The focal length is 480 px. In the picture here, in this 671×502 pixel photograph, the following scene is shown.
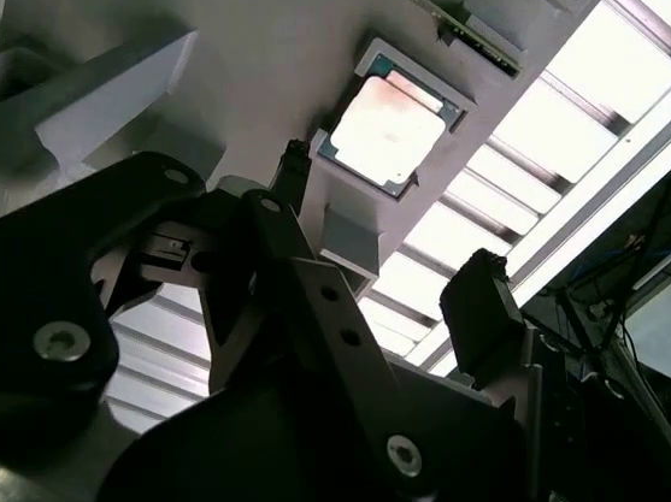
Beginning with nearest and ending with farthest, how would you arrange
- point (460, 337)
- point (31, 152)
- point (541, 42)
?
point (31, 152)
point (460, 337)
point (541, 42)

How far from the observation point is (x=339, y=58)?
218 mm

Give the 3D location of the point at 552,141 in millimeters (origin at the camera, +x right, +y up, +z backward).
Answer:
(112, 56, -242)

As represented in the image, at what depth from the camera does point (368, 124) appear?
0.22 meters

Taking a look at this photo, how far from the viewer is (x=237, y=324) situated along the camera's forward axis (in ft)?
0.33

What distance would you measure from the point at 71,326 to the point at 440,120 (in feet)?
0.62

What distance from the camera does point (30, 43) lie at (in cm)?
22.1

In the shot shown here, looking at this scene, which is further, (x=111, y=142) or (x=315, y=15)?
(x=111, y=142)

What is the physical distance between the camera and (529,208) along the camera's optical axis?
26.6cm

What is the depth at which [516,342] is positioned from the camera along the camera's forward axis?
0.12 metres

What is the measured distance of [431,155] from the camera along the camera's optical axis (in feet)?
0.80

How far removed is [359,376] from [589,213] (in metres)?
0.24

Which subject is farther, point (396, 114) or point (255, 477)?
point (396, 114)

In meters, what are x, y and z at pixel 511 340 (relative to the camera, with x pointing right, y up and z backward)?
(0.045, -0.023, -0.121)

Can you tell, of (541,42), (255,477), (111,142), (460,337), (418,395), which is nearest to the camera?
(255,477)

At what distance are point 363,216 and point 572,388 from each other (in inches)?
6.81

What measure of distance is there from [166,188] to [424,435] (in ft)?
0.23

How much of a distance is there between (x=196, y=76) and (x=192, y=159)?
0.127ft

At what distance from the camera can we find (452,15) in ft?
0.67

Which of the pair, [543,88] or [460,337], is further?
[543,88]

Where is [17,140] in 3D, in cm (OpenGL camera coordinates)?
(-7.2, 2.5, -10.9)

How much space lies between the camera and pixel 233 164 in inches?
9.88

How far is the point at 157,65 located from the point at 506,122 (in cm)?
16.4
